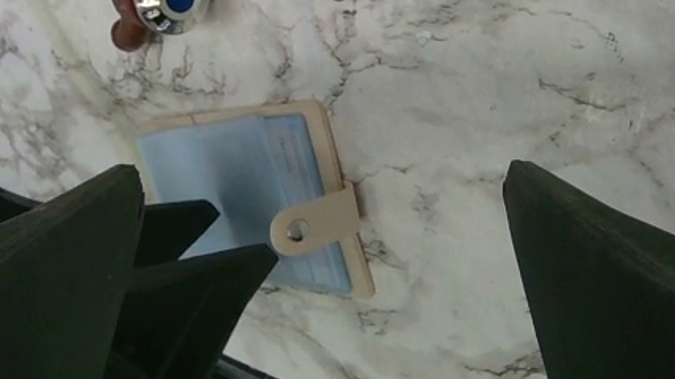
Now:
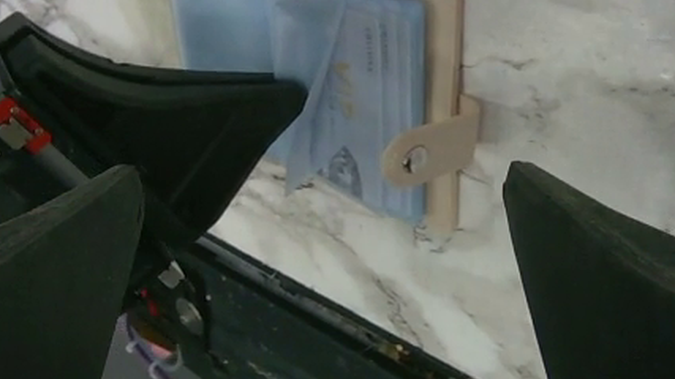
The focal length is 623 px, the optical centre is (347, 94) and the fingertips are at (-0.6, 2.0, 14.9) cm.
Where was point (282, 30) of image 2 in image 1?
[221, 160]
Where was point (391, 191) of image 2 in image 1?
[315, 270]
